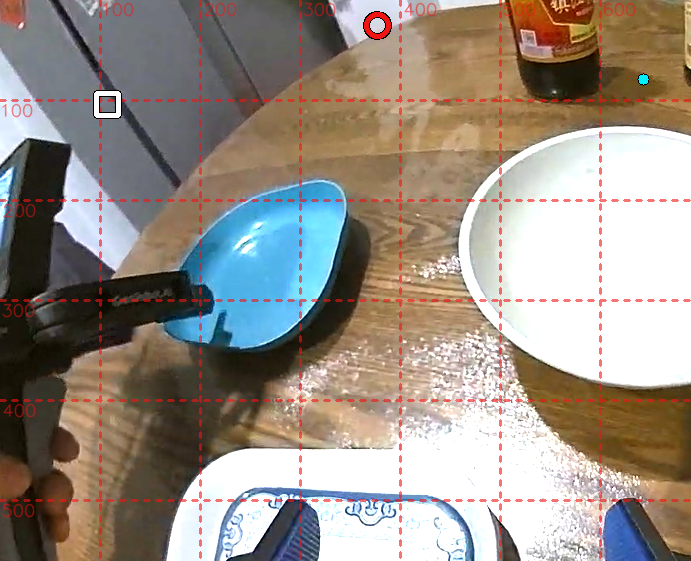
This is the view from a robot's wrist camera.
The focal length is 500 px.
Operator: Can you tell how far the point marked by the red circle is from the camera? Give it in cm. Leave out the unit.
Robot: 131.0
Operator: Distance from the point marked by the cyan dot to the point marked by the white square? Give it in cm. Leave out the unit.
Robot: 141.2
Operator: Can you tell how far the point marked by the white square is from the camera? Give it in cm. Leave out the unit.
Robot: 131.3
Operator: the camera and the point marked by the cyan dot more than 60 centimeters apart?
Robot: No.
